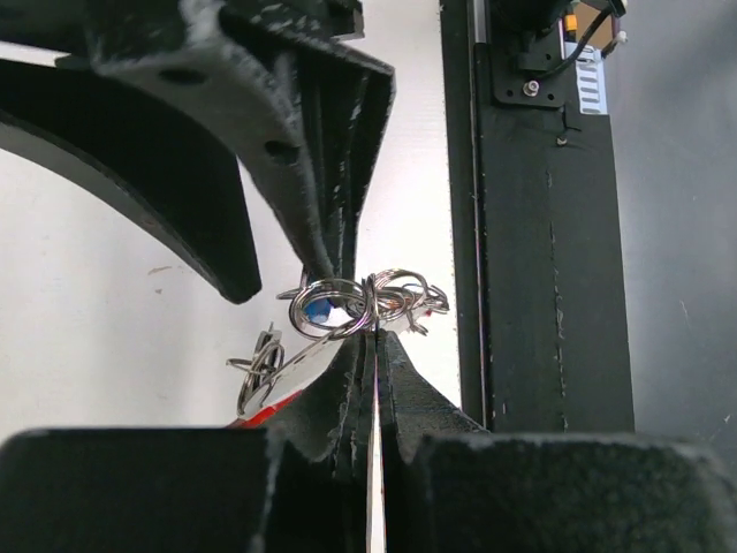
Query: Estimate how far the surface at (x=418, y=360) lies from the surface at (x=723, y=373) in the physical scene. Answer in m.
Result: 0.289
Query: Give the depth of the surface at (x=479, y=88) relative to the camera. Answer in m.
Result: 0.451
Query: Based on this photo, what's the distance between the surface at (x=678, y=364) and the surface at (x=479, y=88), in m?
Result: 0.307
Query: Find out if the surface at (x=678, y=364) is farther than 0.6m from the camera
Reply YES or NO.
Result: NO
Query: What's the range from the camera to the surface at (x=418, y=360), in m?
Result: 0.402
